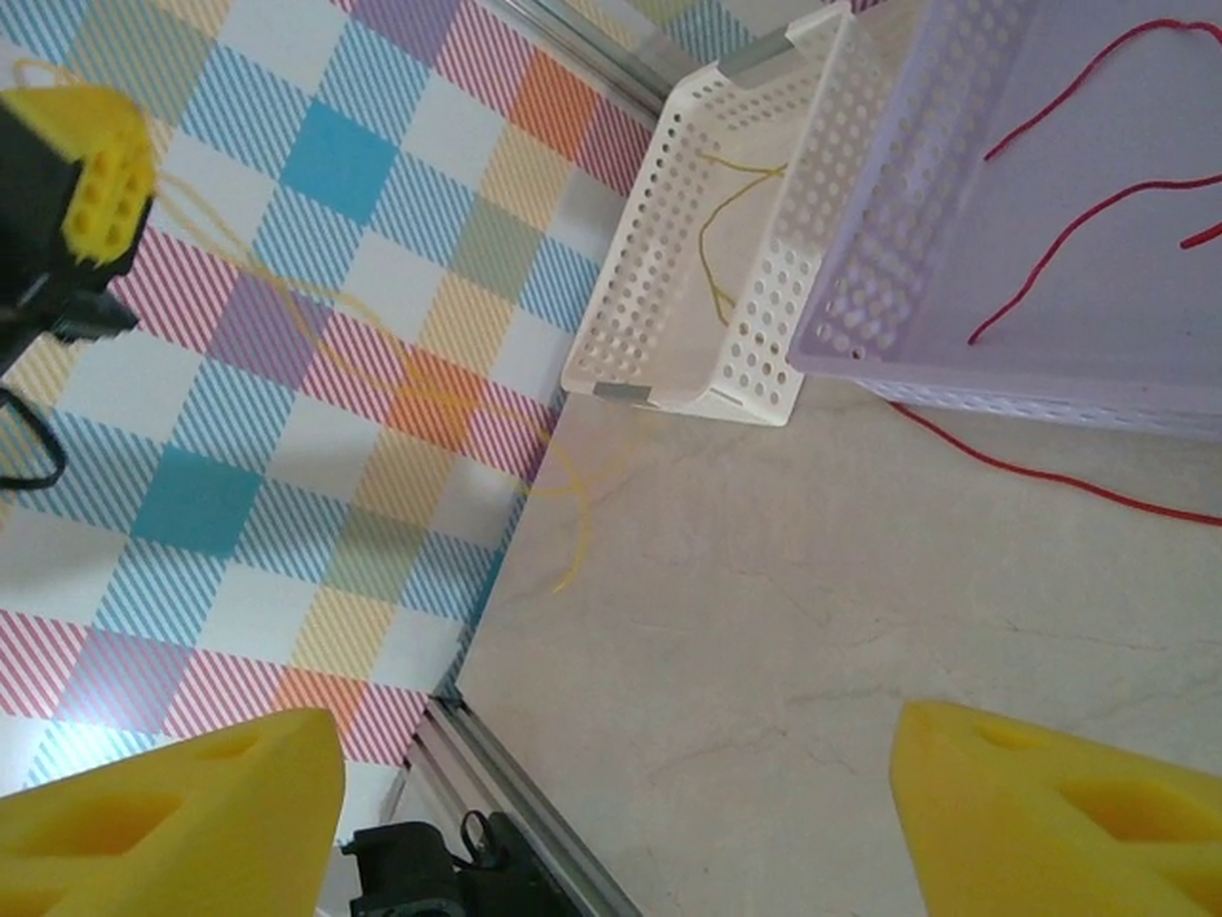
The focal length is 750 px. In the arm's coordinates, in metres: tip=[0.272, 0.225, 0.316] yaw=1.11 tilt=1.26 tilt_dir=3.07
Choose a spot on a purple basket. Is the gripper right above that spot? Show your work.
Purple basket: pixel (1114, 342)
Spot straight below the gripper: right of the picture
Offset right in the picture ≈ 0.030 m (as if seen from straight overhead; perspective puts the point's pixel left of the landing spot)
Offset up in the picture ≈ 0.232 m
Picture right, in the arm's axes = (cos(yaw), sin(yaw)) = (cos(1.11), sin(1.11)) = (0.445, 0.896)
Picture up, in the arm's axes = (-sin(yaw), cos(yaw)) = (-0.896, 0.445)
Move = offset right * picture right + offset up * picture up = 0.030 * (0.445, 0.896) + 0.232 * (-0.896, 0.445) = (-0.195, 0.130) m
New position = tip + move = (0.272, 0.225) + (-0.195, 0.130) = (0.077, 0.355) m
Length of the move = sqrt((-0.195)^2 + 0.130^2) = 0.234 m
Lined up (within 0.02 m)? 0.234 >= 0.02, so no
